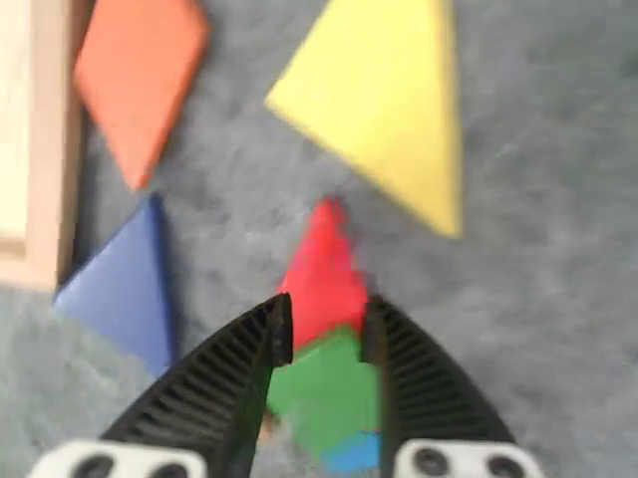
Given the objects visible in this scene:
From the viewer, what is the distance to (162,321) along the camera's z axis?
0.480ft

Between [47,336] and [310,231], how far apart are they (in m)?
0.100

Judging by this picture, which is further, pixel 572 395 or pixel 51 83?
pixel 572 395

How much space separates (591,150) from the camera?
138 millimetres

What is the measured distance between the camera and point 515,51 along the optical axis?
129mm

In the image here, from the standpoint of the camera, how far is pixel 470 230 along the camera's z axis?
0.147 m

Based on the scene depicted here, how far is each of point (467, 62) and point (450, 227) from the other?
49mm

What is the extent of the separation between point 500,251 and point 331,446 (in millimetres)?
92

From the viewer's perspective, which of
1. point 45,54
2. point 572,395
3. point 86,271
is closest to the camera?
point 45,54

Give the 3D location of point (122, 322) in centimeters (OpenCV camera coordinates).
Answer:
(-6.2, 2.8, 14.6)

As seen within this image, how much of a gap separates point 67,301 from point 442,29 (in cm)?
13.9

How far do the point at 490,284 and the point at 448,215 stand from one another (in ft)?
0.098

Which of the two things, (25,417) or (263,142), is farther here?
(25,417)

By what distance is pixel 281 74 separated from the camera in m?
0.130

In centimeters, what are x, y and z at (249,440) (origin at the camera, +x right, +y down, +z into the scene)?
(-1.3, 4.2, 9.3)

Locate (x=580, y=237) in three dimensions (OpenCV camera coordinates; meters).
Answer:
(0.087, 0.001, 0.148)

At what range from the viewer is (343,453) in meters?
0.168

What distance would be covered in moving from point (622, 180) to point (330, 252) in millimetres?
94

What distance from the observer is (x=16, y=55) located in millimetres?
123

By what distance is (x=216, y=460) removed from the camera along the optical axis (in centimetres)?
7.4

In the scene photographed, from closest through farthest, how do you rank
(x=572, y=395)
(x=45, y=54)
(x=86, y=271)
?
(x=45, y=54)
(x=86, y=271)
(x=572, y=395)

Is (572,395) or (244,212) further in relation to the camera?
(572,395)

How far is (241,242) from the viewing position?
0.485ft
